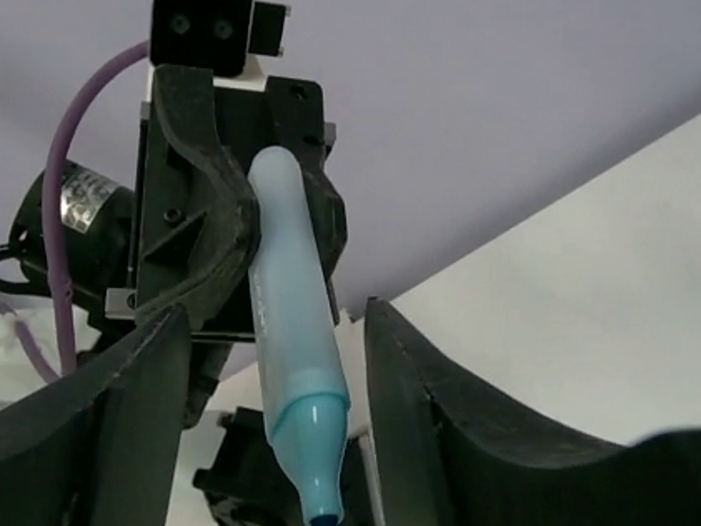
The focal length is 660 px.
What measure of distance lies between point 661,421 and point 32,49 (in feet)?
1.908

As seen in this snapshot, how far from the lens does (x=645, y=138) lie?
0.680m

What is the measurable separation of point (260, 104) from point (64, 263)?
0.123 meters

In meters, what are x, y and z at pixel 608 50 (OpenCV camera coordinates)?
(0.242, -0.200, 0.628)

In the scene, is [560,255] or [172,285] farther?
[560,255]

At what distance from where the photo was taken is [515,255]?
662 mm

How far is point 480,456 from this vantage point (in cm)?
6.6

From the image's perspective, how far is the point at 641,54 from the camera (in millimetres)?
633

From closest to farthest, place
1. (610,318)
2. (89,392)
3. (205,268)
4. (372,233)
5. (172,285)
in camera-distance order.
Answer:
(89,392) < (205,268) < (172,285) < (610,318) < (372,233)

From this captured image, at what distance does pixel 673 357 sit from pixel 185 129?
1.351 feet

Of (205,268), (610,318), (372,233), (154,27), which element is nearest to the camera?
(205,268)

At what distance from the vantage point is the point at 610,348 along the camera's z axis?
0.522m

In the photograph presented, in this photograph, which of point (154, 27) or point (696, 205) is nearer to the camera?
point (154, 27)

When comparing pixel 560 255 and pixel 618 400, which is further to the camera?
pixel 560 255

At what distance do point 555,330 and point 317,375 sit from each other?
18.68 inches

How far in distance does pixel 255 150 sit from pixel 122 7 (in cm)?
40.9

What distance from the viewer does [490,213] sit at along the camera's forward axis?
2.322ft

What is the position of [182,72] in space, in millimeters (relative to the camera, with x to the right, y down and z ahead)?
(-62, -70, 236)

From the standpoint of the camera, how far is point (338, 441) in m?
0.124

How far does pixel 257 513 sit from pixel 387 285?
1.182 feet

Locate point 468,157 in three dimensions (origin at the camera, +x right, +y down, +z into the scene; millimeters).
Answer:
(118, -107, 670)

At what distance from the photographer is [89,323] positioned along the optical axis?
13.01 inches

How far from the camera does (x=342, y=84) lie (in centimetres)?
61.7
